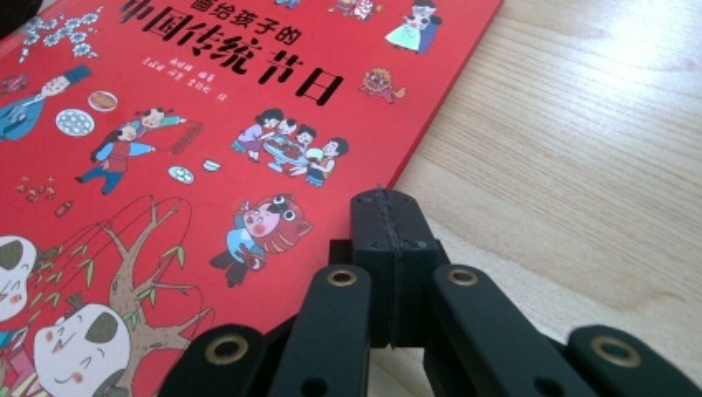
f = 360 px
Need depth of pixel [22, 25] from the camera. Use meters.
Approximately 0.154 m
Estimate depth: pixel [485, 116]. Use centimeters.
Approximately 13.4 cm
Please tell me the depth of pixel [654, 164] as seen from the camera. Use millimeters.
Approximately 121 mm
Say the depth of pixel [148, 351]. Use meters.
Approximately 0.092 m
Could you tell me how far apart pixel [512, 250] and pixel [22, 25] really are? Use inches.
Approximately 8.5 in
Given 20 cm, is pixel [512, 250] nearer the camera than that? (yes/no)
Yes
